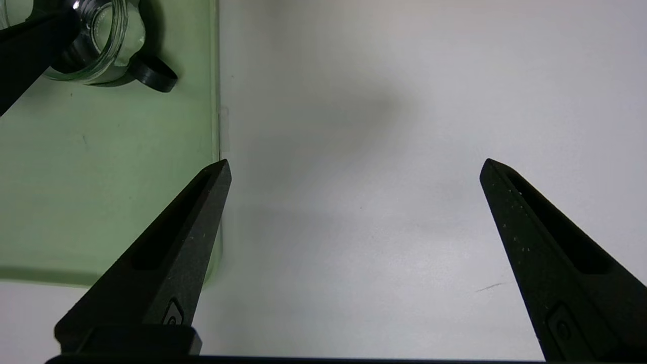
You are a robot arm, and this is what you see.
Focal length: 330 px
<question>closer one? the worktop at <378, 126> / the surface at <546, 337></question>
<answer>Looks like the surface at <546, 337>.</answer>
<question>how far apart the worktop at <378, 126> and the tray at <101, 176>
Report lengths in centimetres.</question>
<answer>Around 21.1 centimetres.</answer>
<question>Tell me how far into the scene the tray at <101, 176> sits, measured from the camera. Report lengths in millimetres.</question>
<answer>Somewhere near 248 millimetres.</answer>
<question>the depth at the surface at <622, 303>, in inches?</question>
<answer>Roughly 2.7 inches from the viewpoint.</answer>
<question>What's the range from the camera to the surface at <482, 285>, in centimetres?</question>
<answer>Around 23.5 centimetres.</answer>
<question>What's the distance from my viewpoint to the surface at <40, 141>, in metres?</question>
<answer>Roughly 0.248 metres from the viewpoint.</answer>
